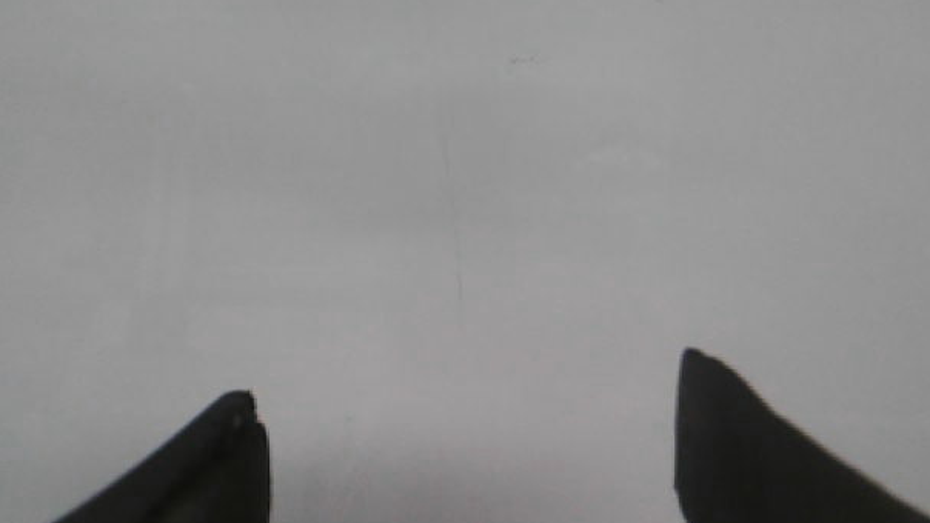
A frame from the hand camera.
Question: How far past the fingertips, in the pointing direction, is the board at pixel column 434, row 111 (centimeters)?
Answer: Approx. 19 cm.

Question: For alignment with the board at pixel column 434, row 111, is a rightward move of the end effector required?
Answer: No.

